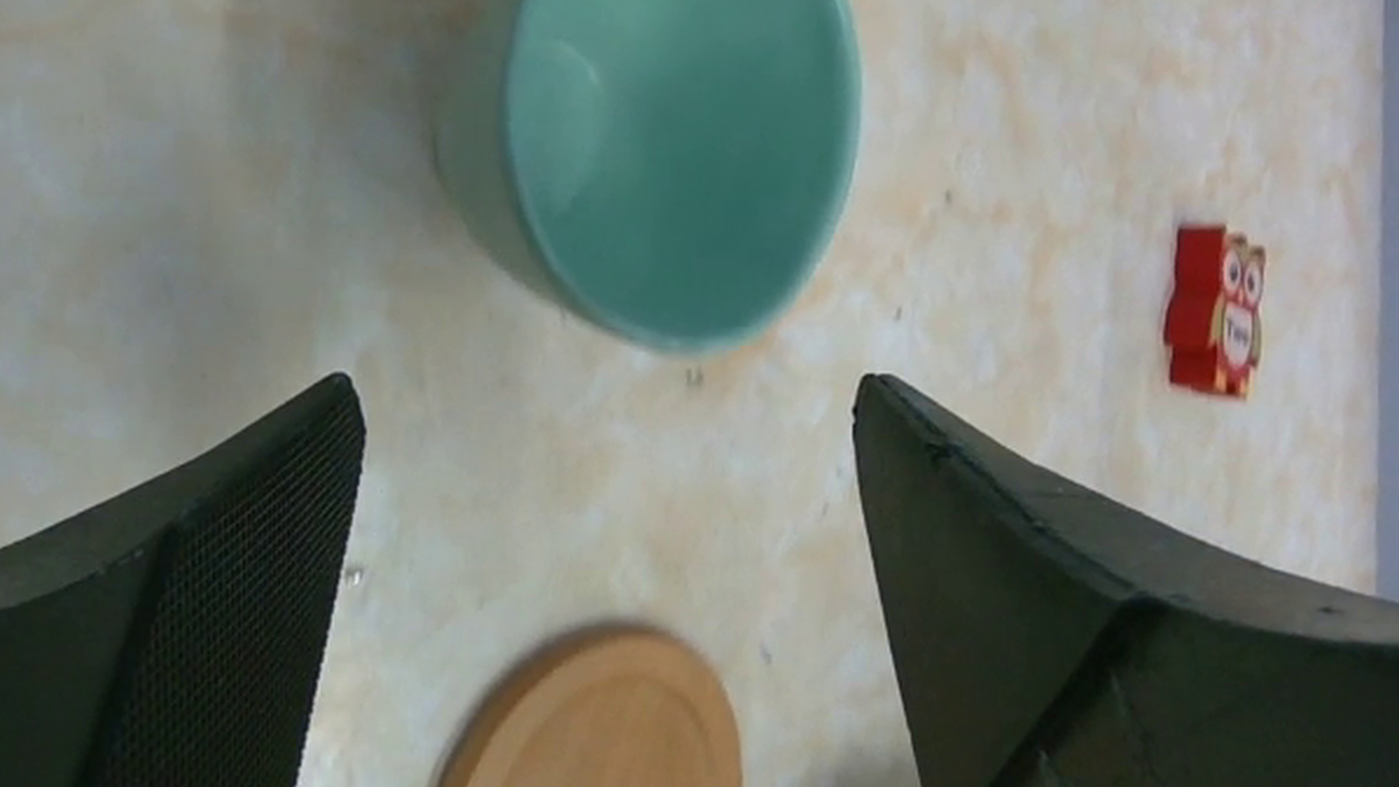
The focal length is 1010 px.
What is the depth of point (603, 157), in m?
0.237
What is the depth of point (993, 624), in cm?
9.7
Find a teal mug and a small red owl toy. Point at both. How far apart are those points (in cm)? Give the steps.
Teal mug: pixel (650, 108), depth: about 22.9 cm
Small red owl toy: pixel (1213, 339), depth: about 42.1 cm
Gap across the image: about 25.3 cm
Depth gap = 42.1 - 22.9 = 19.2 cm
Distance = sqrt(gap across the image^2 + depth gap^2) = sqrt(25.3^2 + 19.2^2) = 31.8 cm
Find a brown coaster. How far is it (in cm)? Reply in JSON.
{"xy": [601, 748], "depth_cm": 24.2}
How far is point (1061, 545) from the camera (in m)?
0.086
